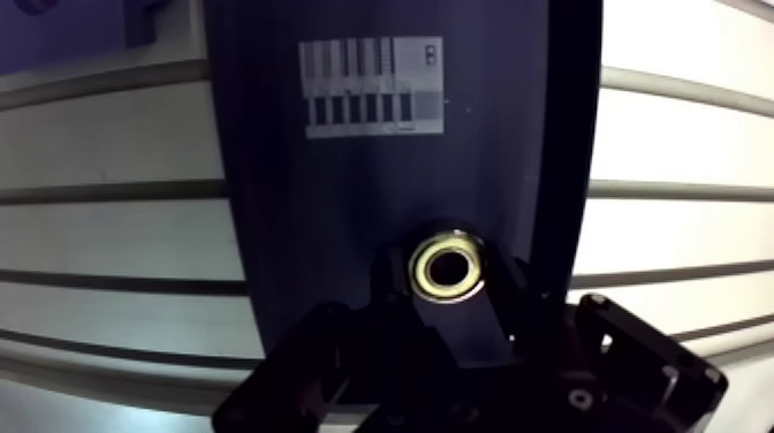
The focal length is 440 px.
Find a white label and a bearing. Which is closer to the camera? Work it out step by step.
White label: at (370, 85), depth ≈ 15.1 cm
Bearing: at (449, 265), depth ≈ 18.1 cm
Comparison: 15.1 < 18.1
Answer: white label
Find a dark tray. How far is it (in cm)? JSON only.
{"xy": [344, 196], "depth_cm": 17.0}
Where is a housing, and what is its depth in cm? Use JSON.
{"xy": [80, 23], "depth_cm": 11.8}
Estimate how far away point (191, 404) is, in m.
0.225
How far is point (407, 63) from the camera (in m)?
0.148
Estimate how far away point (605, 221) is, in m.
0.186
